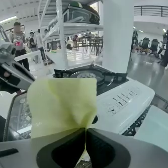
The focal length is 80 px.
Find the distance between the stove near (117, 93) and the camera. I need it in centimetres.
Maybe 18.2 cm.
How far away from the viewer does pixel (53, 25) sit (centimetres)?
The depth is 102.9 cm.
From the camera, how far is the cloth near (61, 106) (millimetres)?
Approximately 104 mm.
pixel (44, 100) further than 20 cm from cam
Nope.
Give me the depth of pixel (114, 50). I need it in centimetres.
Maybe 74.1 cm.
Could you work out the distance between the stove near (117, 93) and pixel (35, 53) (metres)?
It comes to 2.086 m.
